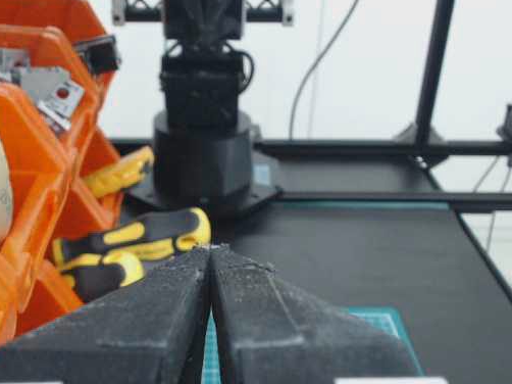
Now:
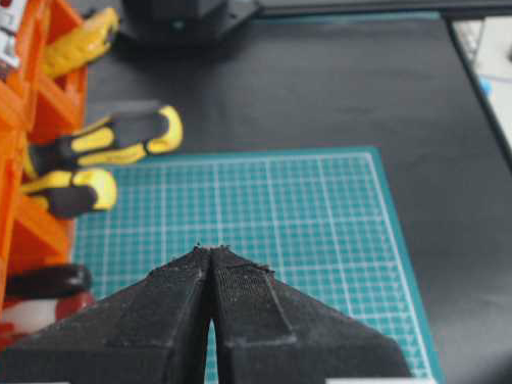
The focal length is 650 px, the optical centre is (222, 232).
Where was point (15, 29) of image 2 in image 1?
[68, 115]
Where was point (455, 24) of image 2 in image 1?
[463, 215]
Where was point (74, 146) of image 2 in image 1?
[106, 239]
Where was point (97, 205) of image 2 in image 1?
[123, 284]
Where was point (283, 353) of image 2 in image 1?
on the gripper
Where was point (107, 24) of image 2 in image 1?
[144, 158]
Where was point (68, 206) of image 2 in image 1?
[94, 288]
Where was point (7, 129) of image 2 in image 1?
[52, 170]
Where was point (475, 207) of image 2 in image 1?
[501, 367]
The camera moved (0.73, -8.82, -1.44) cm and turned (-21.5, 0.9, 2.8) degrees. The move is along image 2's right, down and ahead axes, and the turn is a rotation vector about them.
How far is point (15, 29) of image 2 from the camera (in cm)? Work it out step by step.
In image 1: (68, 115)
Lens distortion: small
Corrected for the turn = (68, 115) rotated by (21.5, -0.9, -2.8) degrees = (19, -161)
Disparity in y = -161 - 29 = -190 px
Pixels from centre = -161 - 232 = -393 px
Depth = (focal length · move down - pixels from centre · move ahead) / disparity = (650 · (-8.82) - (-393) · (-1.44)) / (-190) = (-5733 - 565.92) / (-190) = -6298.92 / (-190) = 33.2 cm
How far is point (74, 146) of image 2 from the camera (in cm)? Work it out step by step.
In image 1: (106, 239)
Lens distortion: small
Corrected for the turn = (106, 239) rotated by (21.5, -0.9, -2.8) degrees = (81, -10)
Disparity in y = -10 - 146 = -156 px
Pixels from centre = -10 - 232 = -242 px
Depth = (focal length · move down - pixels from centre · move ahead) / disparity = (650 · (-8.82) - (-242) · (-1.44)) / (-156) = (-5733 - 348.48) / (-156) = -6081.48 / (-156) = 39.0 cm
